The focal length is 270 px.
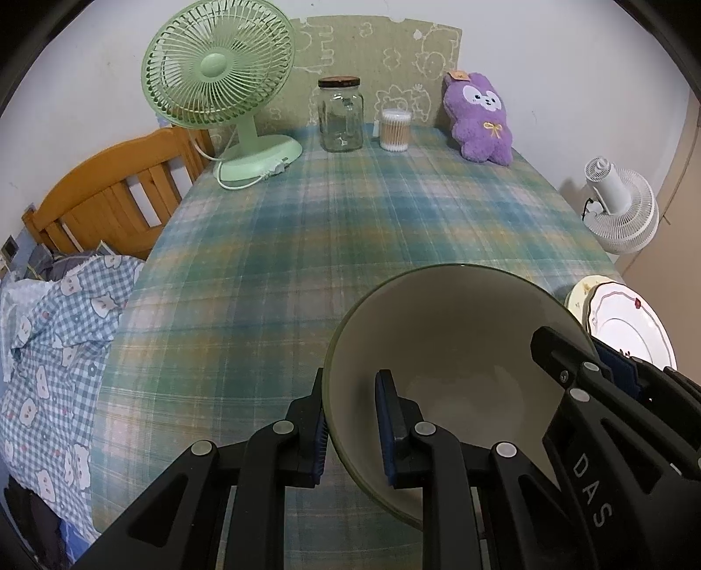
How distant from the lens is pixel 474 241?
29.1cm

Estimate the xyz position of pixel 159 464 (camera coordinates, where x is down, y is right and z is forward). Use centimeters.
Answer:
(13.3, -16.3, 15.2)

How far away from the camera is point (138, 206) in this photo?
56.4cm

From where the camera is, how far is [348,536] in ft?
0.438

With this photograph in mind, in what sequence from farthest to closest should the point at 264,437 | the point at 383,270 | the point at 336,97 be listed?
the point at 336,97 > the point at 383,270 > the point at 264,437

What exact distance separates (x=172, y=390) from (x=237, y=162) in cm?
38.3

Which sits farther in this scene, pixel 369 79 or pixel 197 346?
pixel 369 79

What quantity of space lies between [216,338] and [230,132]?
0.519 m

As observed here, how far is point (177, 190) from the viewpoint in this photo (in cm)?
55.6

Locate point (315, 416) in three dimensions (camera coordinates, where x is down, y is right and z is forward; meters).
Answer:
(0.037, -0.013, 0.085)

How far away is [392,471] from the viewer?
6.5 centimetres

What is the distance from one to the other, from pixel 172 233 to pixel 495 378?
0.414 metres

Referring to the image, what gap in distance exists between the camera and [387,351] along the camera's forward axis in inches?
5.03

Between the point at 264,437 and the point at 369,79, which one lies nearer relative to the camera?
the point at 264,437

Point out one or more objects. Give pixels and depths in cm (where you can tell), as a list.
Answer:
- purple plush toy (480, 121): 37.7 cm
- glass jar (341, 114)
- large beige bowl (451, 333): 14.0 cm
- plaid table (351, 228): 30.3 cm
- green desk fan (219, 70)
- wooden headboard (110, 197)

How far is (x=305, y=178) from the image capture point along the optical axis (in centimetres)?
37.5

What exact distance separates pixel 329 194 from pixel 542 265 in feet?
0.970

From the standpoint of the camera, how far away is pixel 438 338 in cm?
13.9
